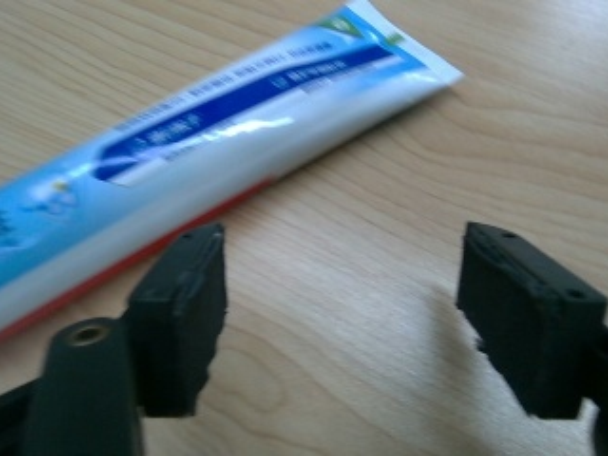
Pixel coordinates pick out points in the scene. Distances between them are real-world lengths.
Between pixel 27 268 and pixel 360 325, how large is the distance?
0.092 metres

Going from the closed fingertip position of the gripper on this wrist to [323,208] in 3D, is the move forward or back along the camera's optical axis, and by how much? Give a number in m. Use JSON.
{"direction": "forward", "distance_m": 0.026}

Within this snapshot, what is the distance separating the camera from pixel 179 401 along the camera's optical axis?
0.068 m

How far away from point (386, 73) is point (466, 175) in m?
0.045

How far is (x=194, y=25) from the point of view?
0.618ft

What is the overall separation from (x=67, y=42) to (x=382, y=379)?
0.201m

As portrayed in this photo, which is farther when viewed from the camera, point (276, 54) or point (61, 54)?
point (61, 54)

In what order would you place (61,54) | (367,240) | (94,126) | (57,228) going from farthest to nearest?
(61,54) → (94,126) → (367,240) → (57,228)

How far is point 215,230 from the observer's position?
93 millimetres

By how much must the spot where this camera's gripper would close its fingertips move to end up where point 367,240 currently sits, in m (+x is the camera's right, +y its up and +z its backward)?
(0.011, 0.003, -0.019)

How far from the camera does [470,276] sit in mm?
90

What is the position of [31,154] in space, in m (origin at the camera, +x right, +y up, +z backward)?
(-0.108, 0.029, -0.164)

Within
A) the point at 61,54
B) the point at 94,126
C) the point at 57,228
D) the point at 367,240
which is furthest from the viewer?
the point at 61,54

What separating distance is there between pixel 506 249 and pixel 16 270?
11.9 cm

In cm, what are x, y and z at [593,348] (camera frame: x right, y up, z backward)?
(4.7, -2.0, -6.6)

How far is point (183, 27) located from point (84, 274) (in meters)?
0.127

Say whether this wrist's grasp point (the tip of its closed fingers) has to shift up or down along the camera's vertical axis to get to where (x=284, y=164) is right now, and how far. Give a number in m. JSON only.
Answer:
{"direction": "up", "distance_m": 0.027}

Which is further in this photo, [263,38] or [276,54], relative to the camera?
[263,38]

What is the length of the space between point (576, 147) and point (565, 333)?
9.9 centimetres

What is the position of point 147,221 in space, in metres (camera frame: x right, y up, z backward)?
(-0.045, 0.002, -0.119)

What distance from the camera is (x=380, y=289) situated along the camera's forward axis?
12.4 centimetres

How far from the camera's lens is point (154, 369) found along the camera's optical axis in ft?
0.220

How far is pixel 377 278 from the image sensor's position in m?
0.125

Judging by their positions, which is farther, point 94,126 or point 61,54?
point 61,54

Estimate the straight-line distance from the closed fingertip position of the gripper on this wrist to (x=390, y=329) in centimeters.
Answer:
2.8

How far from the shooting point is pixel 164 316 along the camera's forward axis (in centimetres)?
6.5

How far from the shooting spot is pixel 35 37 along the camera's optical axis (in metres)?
0.198
